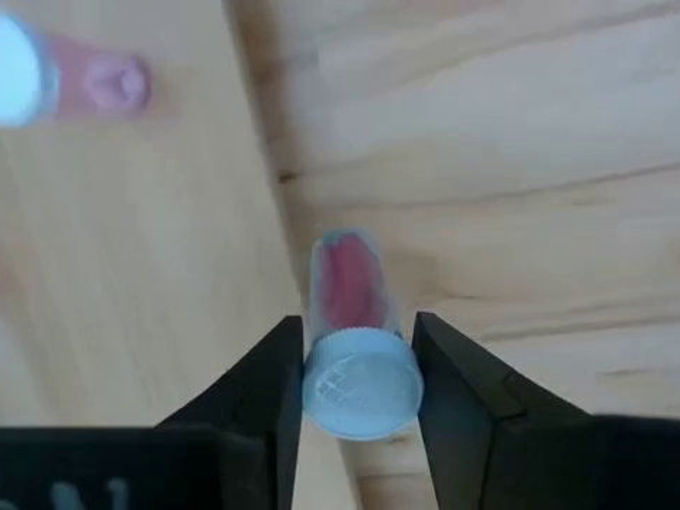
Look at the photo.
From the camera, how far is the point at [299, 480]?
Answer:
218 millimeters
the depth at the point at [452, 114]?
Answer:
202 millimeters
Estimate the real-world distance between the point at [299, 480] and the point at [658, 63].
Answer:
236 millimeters
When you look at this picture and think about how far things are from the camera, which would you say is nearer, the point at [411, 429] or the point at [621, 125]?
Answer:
The point at [621, 125]
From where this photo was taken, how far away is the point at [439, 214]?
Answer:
217 millimeters
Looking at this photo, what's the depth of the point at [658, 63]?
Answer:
191 millimeters
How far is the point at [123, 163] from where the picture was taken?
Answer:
175 millimeters
